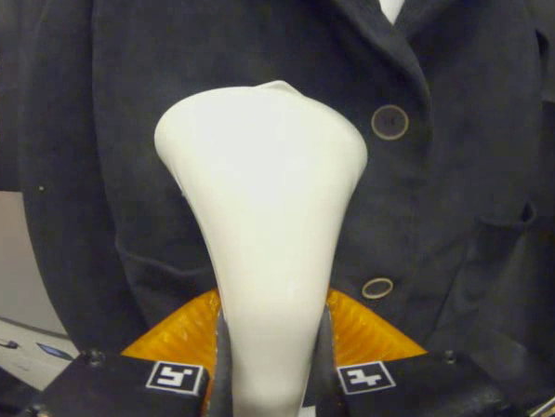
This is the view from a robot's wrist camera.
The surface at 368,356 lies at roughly 0.09 meters from the camera.
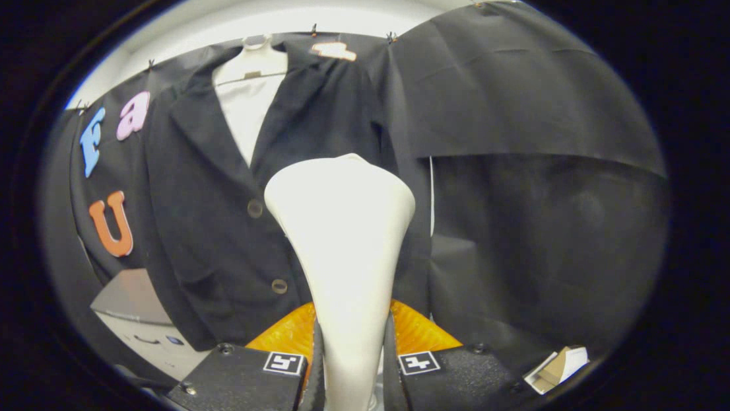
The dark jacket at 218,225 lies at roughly 0.25 meters from the camera.
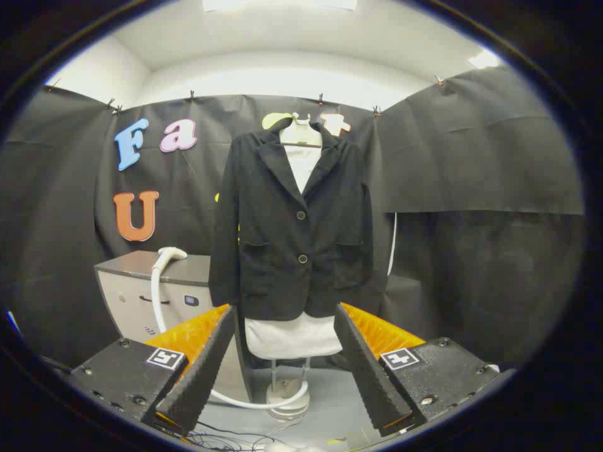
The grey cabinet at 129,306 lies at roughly 0.43 meters from the camera.
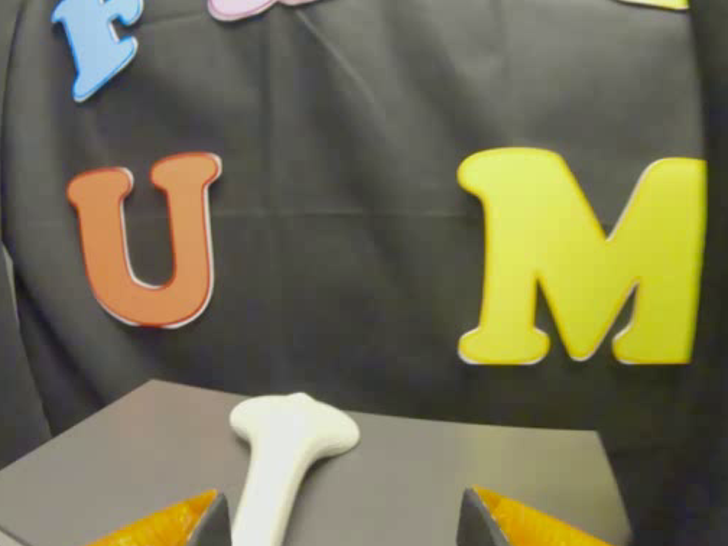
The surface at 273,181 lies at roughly 0.60 meters from the camera.
